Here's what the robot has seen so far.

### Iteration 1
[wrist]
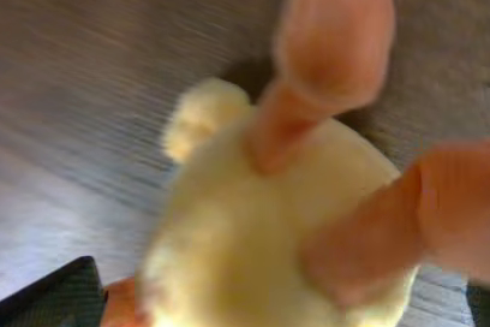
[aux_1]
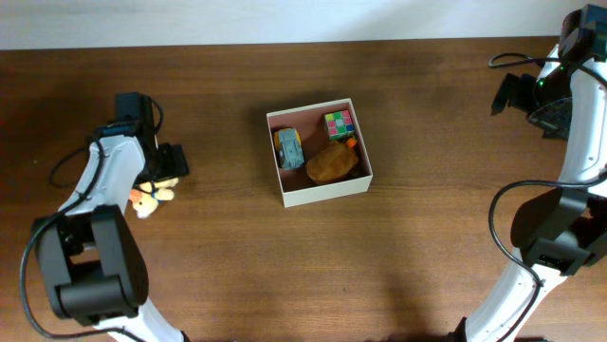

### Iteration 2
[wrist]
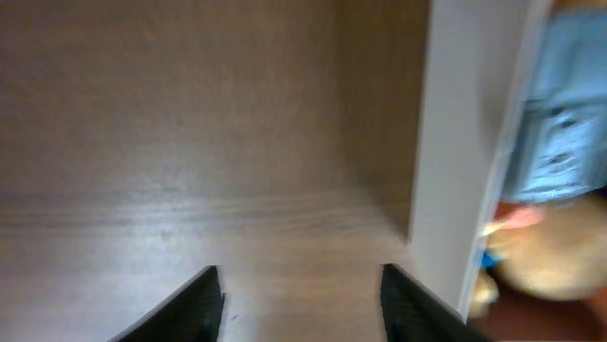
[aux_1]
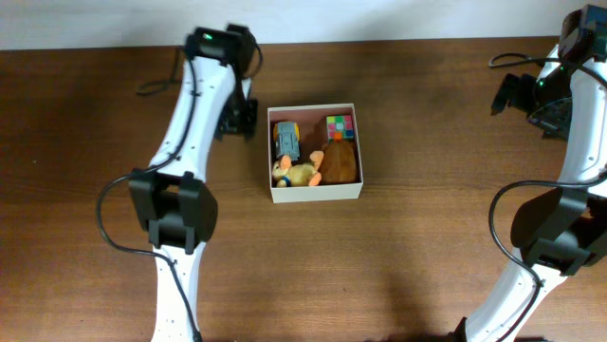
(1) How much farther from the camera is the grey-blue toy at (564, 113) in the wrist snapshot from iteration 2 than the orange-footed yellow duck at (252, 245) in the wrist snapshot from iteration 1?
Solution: 0.036 metres.
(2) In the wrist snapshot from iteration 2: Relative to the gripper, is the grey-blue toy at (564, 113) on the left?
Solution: No.
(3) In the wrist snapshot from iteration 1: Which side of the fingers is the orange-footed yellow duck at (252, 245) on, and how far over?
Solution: Left 0.007 metres.
